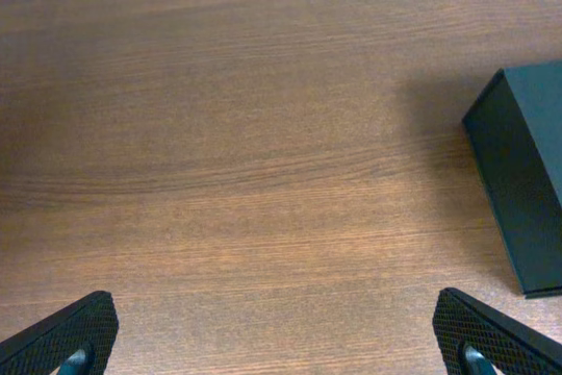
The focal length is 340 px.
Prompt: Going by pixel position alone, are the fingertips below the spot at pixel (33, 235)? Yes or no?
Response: yes

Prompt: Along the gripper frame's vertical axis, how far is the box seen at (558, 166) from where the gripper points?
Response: 0.023 m down

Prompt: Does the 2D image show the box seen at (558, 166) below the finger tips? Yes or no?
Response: no

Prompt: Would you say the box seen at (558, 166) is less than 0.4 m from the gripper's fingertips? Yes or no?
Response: yes

